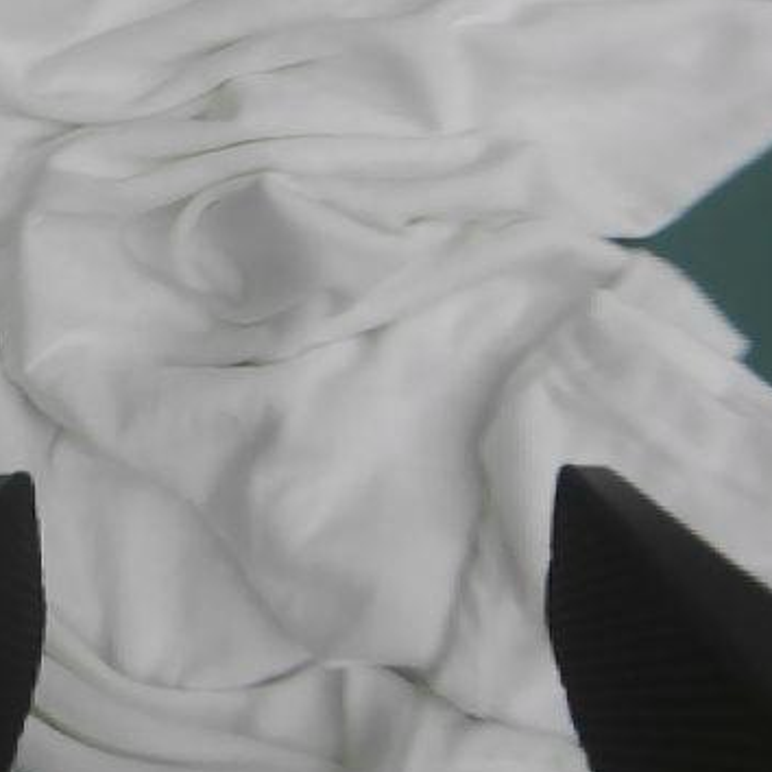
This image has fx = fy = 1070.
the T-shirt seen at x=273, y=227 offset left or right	Left by 0.1 cm.
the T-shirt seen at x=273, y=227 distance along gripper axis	16.2 cm.
